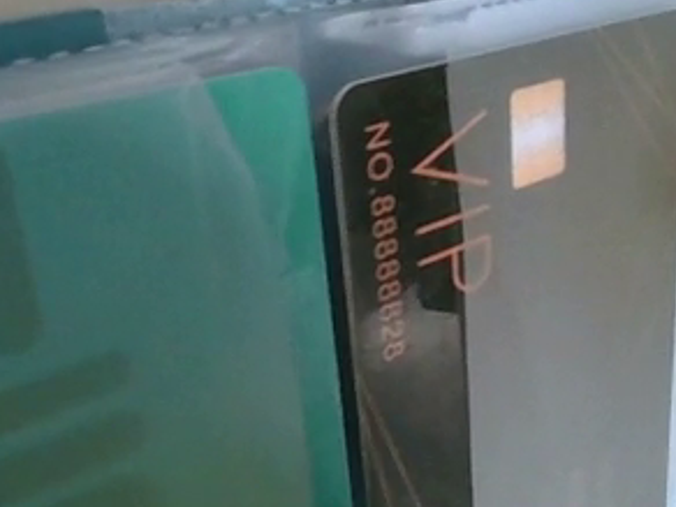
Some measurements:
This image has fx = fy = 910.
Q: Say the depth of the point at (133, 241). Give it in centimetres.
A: 7.3 centimetres
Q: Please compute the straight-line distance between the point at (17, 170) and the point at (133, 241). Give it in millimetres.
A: 11 millimetres
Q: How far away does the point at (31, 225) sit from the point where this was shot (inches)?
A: 2.7 inches
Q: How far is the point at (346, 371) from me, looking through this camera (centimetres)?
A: 9.2 centimetres
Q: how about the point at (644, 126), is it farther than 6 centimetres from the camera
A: yep
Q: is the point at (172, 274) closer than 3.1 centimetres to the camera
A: nope
